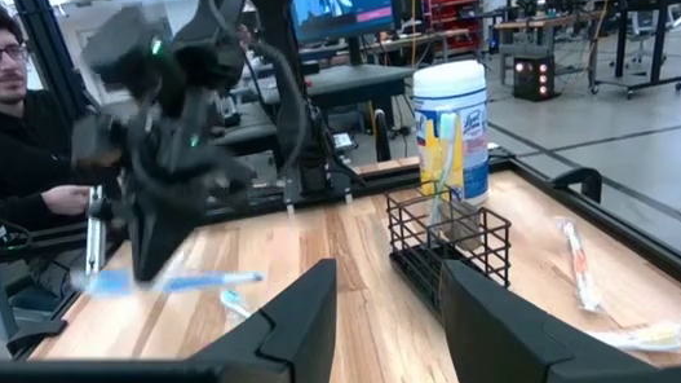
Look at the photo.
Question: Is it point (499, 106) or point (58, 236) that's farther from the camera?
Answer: Point (499, 106).

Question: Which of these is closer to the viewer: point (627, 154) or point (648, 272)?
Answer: Point (648, 272).

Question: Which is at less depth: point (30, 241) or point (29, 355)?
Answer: Point (29, 355).

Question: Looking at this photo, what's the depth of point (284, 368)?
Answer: 57 mm.

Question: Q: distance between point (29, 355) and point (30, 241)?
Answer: 369 mm.

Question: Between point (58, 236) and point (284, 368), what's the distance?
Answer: 889 mm.

